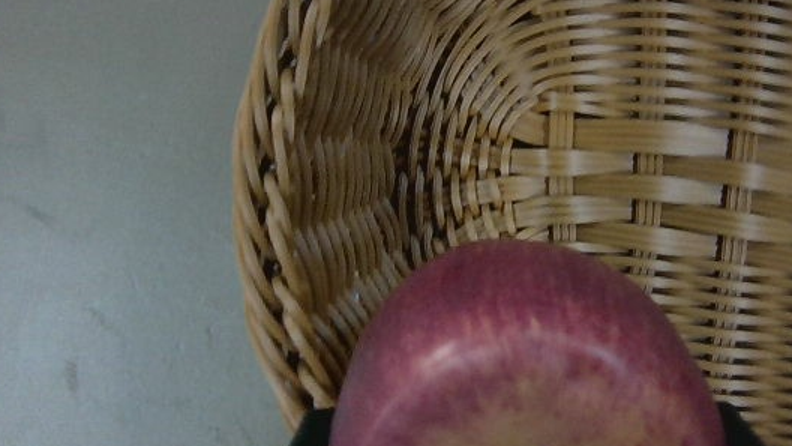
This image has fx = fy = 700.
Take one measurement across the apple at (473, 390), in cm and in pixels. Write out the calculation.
Actual size: about 6.7 cm
Endpoints: (341, 390), (708, 390)
Size in pixels = 708 - 341 = 367 px
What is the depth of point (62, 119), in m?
0.240
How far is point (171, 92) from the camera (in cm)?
24.0
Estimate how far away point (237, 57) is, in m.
0.240
